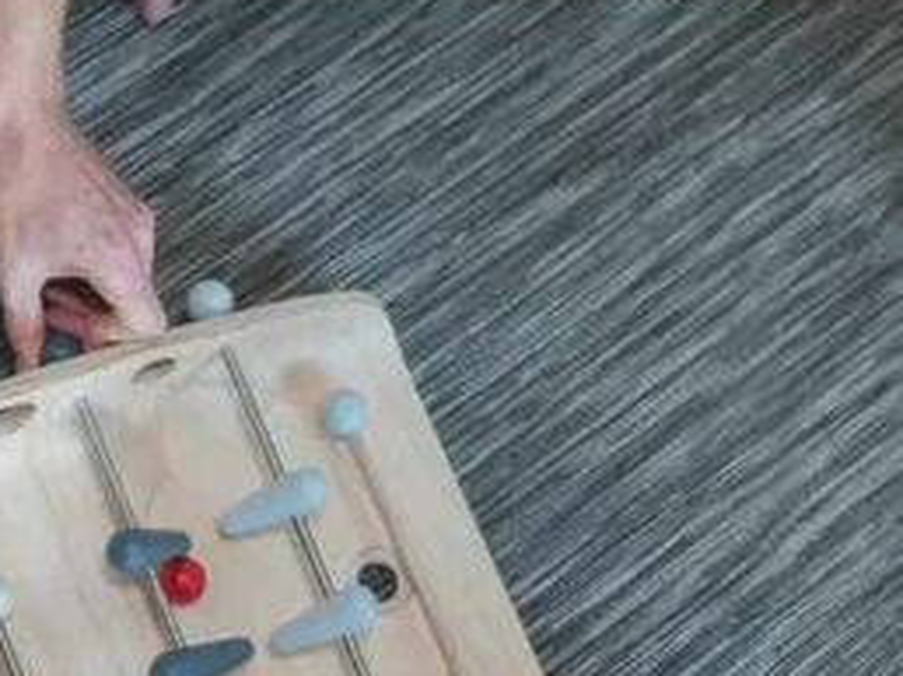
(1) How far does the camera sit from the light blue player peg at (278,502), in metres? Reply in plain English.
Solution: 1.89m.
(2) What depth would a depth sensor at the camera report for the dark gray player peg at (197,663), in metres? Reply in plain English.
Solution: Depth: 1.87m.
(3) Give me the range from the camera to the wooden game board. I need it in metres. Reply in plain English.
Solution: Depth: 1.90m.
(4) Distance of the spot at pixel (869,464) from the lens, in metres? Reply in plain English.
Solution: Depth: 2.04m.
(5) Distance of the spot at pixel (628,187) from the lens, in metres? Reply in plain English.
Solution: Its depth is about 2.09m.
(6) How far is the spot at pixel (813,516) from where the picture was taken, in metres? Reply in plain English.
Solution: About 2.04m.
